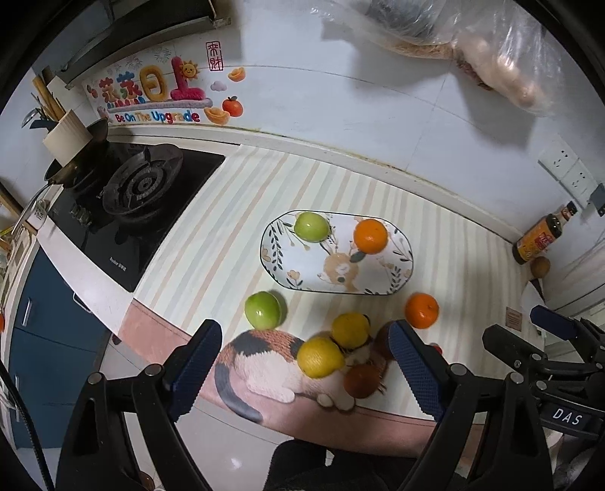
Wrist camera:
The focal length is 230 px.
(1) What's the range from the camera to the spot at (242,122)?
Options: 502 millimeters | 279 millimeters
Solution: 502 millimeters
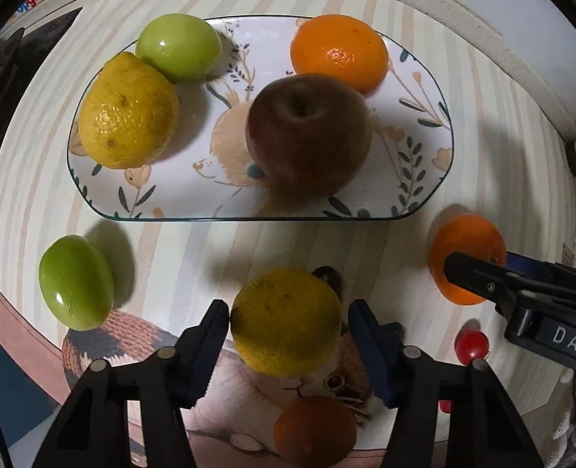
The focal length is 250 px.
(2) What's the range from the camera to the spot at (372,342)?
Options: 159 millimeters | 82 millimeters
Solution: 82 millimeters
